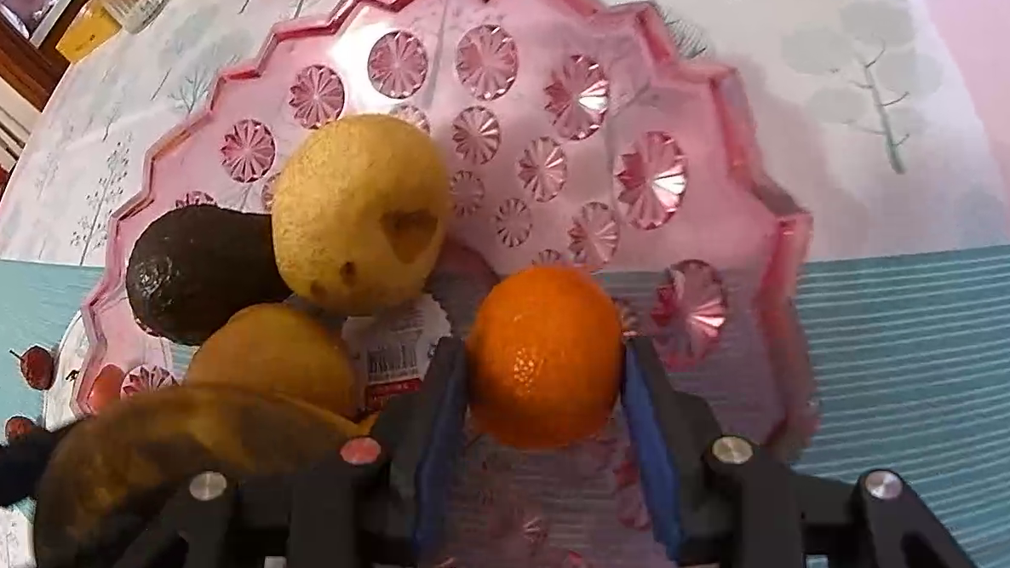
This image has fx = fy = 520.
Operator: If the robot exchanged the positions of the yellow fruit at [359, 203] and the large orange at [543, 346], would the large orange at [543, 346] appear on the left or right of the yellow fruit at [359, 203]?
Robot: Left
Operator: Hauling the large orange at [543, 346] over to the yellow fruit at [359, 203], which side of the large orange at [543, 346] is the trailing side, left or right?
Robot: Right
